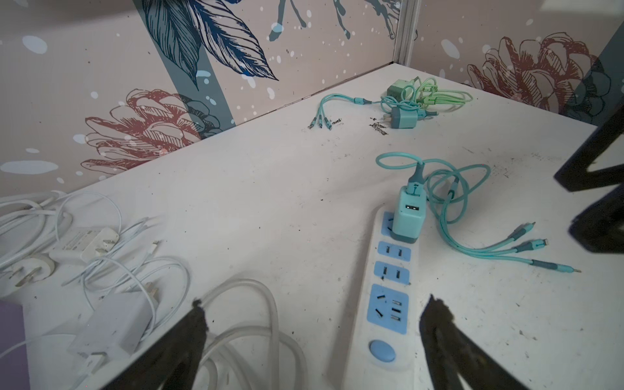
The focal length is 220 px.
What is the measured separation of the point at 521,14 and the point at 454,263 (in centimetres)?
54.9

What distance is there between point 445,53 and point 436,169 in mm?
453

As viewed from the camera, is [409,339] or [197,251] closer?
[409,339]

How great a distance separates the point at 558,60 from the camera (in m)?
0.444

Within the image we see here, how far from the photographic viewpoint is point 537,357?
191 millimetres

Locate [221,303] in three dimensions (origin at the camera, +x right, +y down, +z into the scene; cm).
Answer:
(-10.1, 11.9, 24.8)

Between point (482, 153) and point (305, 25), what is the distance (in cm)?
46.7

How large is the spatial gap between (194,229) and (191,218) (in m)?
0.024

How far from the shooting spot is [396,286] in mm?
214

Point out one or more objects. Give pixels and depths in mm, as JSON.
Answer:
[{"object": "teal plug", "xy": [409, 219], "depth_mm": 217}]

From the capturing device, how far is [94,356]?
0.659 feet

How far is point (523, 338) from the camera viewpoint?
0.660 ft

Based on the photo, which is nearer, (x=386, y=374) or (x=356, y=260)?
(x=386, y=374)

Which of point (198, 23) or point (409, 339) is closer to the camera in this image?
point (409, 339)

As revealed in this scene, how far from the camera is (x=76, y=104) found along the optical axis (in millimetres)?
387

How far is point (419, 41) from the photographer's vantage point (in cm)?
66.0

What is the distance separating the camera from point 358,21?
596 mm

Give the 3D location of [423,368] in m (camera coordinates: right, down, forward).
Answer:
(0.100, 0.148, 0.194)
